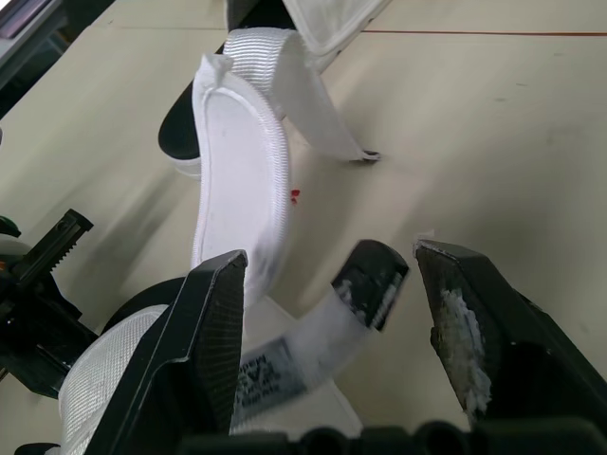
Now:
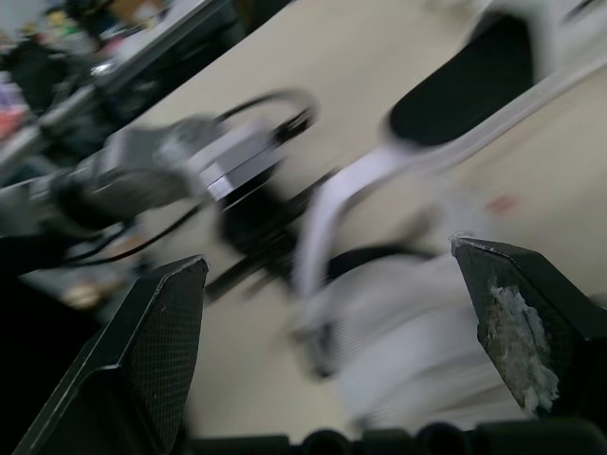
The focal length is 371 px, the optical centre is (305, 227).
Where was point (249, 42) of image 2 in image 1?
[46, 74]
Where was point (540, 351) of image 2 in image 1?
on the gripper
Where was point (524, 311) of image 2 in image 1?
on the gripper
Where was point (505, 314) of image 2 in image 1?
on the gripper
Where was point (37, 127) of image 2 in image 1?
out of view
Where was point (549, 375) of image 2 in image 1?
on the gripper
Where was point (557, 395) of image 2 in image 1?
on the gripper
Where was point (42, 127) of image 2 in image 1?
out of view
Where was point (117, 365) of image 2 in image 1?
on the gripper
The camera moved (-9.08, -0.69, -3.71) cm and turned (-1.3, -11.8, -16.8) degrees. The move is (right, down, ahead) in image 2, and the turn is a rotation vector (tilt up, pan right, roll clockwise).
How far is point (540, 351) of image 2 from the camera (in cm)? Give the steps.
Same point in image 1: it moves with the camera, so can't triangulate
Estimated depth ≈ 6.8 cm
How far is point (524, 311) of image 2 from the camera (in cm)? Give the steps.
Same point in image 1: it moves with the camera, so can't triangulate
Estimated depth ≈ 7.2 cm
